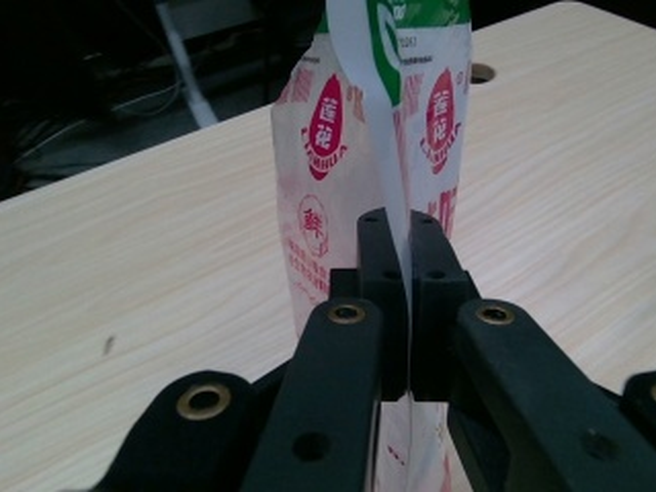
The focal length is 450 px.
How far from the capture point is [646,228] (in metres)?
0.326

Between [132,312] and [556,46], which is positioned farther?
[556,46]

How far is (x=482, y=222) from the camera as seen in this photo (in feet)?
1.153

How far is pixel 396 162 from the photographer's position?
8.9cm

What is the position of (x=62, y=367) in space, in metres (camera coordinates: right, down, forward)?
(-0.177, 0.082, 0.312)

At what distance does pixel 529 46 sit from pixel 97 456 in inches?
23.58

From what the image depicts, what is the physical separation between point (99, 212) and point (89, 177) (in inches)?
2.32

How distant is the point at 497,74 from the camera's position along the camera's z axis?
498mm

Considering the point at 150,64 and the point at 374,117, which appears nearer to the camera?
the point at 374,117

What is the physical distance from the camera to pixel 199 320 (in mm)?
324

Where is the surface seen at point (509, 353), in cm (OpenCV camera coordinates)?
(2.7, 1.6, 6.3)

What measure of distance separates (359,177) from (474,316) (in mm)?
58

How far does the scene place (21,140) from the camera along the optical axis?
5.242ft

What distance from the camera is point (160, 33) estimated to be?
63.75 inches

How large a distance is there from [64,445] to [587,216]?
39.7 cm

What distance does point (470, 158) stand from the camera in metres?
0.405

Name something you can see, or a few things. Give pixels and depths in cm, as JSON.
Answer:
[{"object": "bag", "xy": [382, 132], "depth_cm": 8.8}]

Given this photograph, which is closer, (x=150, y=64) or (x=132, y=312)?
(x=132, y=312)
